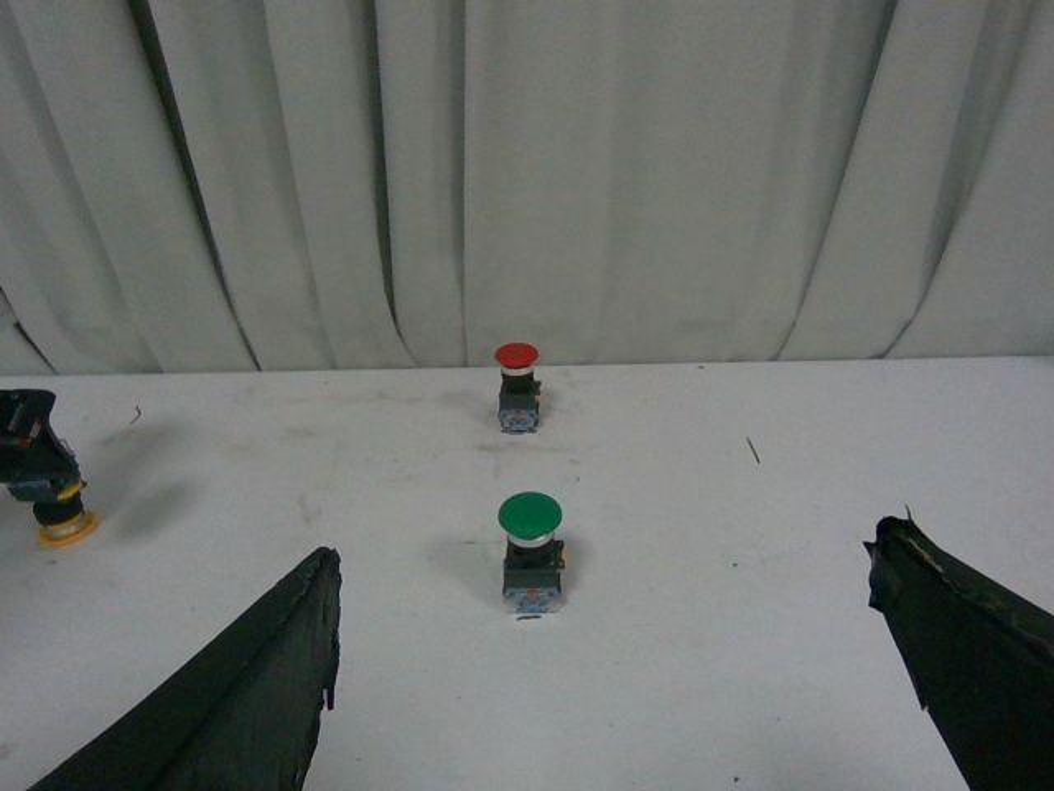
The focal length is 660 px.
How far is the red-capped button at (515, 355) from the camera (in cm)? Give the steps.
Physical span: about 3.6 cm
Edges: (496, 355), (537, 355)
Span in the image = 537 - 496 = 41 px
Distance = focal length * physical span / span in the image = 660 * 3.6 / 41 = 58.0 cm
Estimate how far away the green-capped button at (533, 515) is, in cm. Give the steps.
Physical span: about 3.6 cm
Edges: (499, 515), (560, 515)
Span in the image = 560 - 499 = 61 px
Distance = focal length * physical span / span in the image = 660 * 3.6 / 61 = 39.0 cm
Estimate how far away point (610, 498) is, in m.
0.522
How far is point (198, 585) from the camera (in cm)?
45.5
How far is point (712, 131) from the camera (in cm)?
55.5
